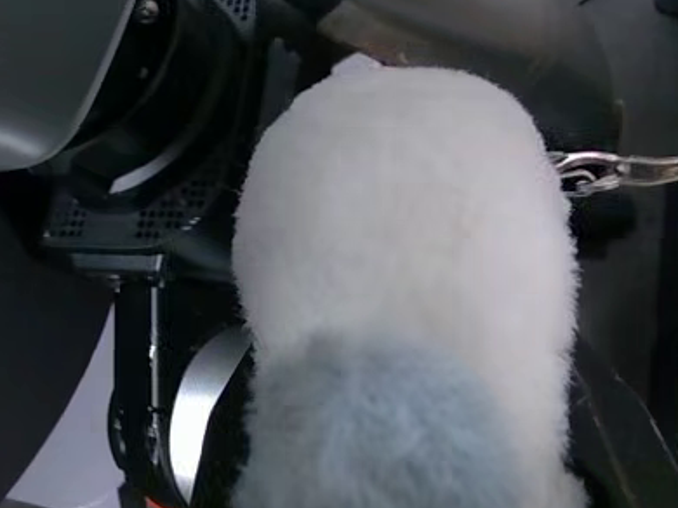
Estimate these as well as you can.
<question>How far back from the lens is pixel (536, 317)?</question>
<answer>6.4 centimeters</answer>
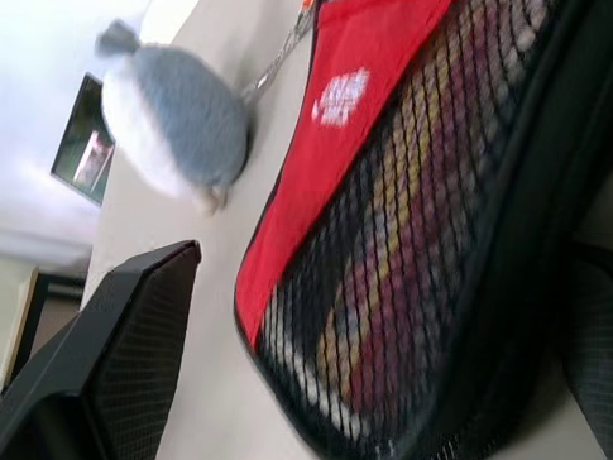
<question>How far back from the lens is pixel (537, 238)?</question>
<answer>7.9 centimeters</answer>
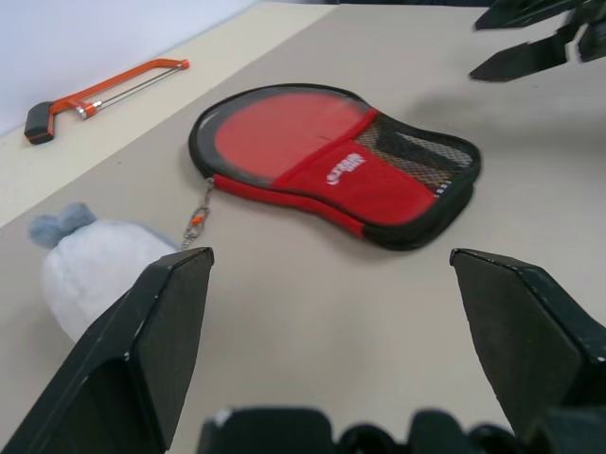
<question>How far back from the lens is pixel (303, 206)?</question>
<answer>30.7 centimeters</answer>
